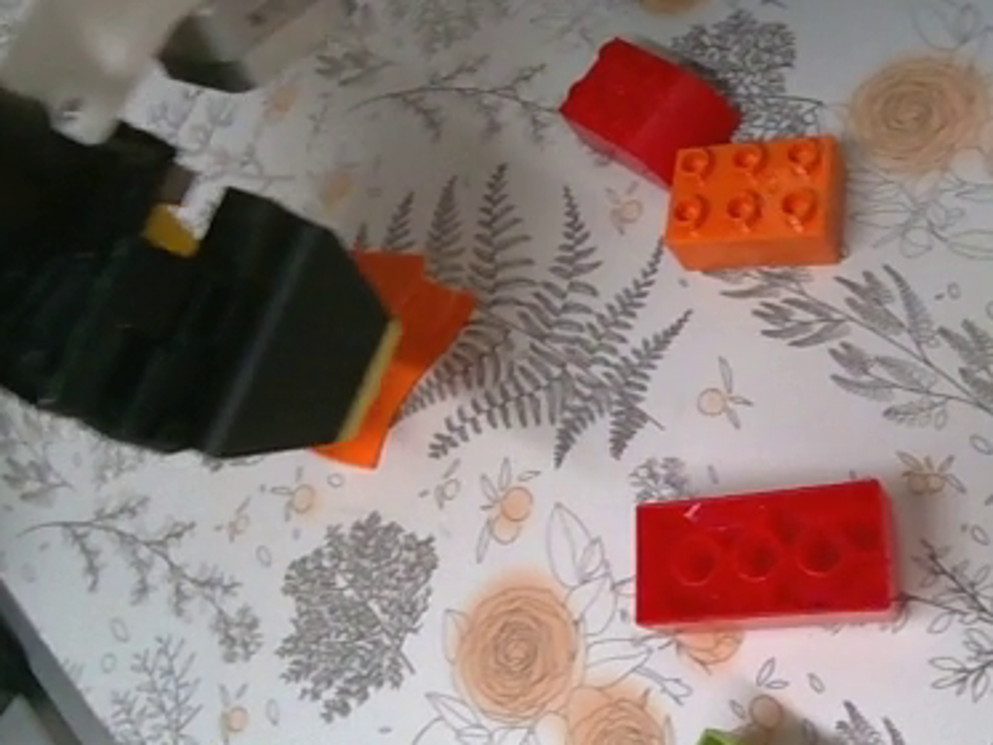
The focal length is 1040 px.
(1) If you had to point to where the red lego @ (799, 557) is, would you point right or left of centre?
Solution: right
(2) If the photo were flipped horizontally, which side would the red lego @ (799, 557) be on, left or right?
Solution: left
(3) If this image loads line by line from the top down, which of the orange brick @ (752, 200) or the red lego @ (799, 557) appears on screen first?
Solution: the orange brick
